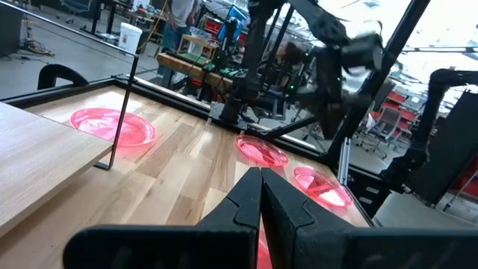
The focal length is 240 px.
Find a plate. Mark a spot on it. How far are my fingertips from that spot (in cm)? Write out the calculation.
Where the fingertips would meet: at (263, 178), depth ≈ 11.0 cm
Plate: at (261, 152), depth ≈ 68.4 cm
Forward = object depth - fingertip depth = 68.4 - 11.0 = 57.4 cm
Right of the fingertips ≈ 5.0 cm
Down from the fingertips ≈ 2.5 cm
Straight-line distance = √(forward² + right² + down²) = √(57.4² + 5.0² + 2.5²) = 57.7 cm
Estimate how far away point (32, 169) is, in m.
0.254
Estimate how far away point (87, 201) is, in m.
0.306
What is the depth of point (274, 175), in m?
0.094
